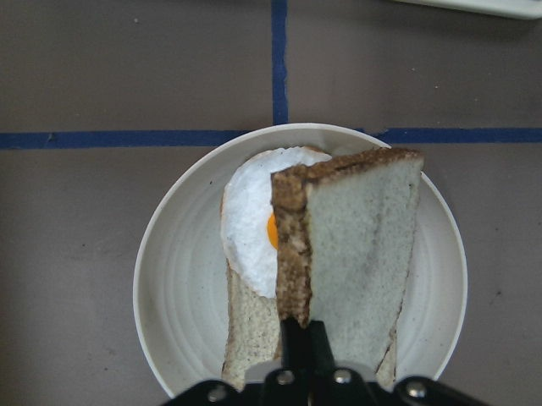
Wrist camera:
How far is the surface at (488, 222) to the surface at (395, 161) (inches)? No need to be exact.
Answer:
5 inches
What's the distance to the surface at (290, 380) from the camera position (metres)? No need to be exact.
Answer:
0.11 metres
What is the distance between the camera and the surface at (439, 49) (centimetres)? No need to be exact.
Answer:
26 centimetres
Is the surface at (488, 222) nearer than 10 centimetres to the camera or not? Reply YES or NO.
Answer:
NO
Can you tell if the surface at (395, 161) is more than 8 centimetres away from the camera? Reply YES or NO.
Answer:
YES
